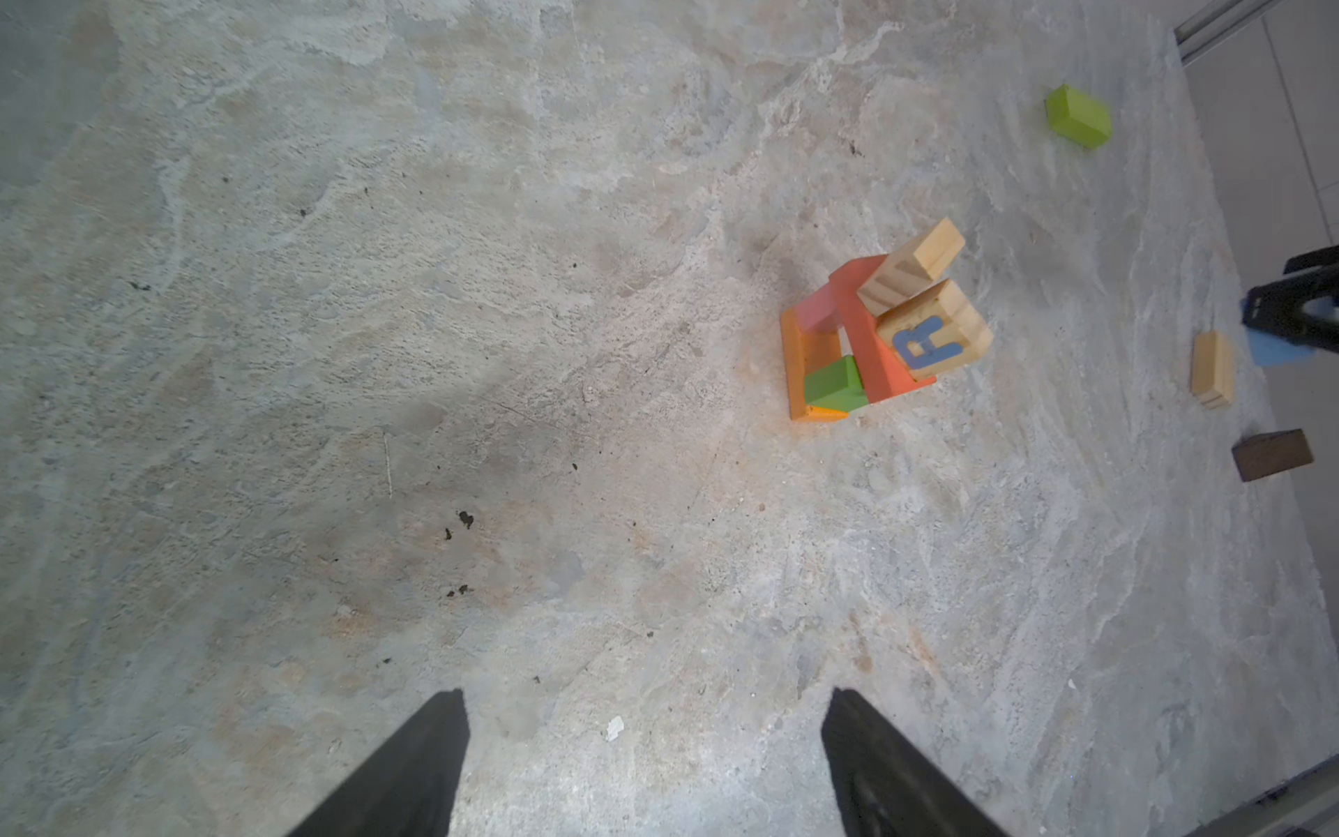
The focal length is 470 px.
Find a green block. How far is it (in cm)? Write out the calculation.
Pixel: (1081, 117)
Edge pixels: (1046, 101), (1112, 133)
Span in the image = √((1112 − 1046)² + (133 − 101)²) = 73 px
Actual span ≈ 6.4 cm
Distance = focal length × actual span ÷ span in the image = 470 × 6.4 ÷ 73 = 41.2 cm
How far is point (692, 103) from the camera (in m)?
0.271
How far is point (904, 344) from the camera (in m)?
0.201
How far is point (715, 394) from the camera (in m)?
0.244
